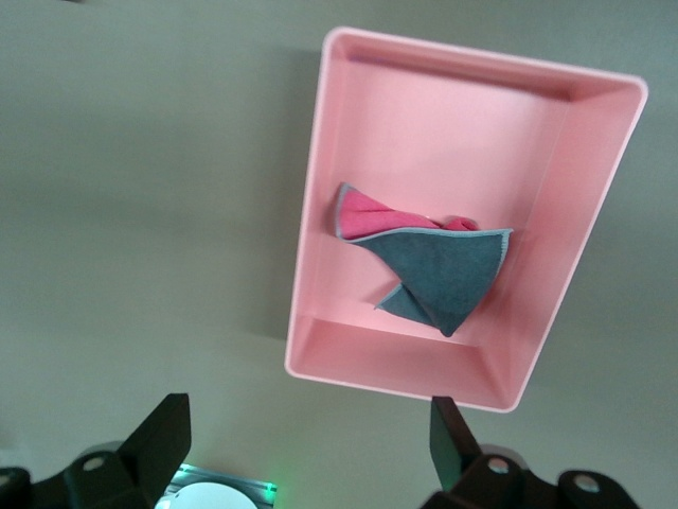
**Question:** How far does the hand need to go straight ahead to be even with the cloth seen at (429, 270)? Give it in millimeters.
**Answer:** roughly 278 millimeters

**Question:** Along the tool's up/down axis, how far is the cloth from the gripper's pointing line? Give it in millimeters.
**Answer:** 12 millimeters up

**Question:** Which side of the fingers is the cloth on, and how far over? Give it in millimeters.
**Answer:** 108 millimeters right

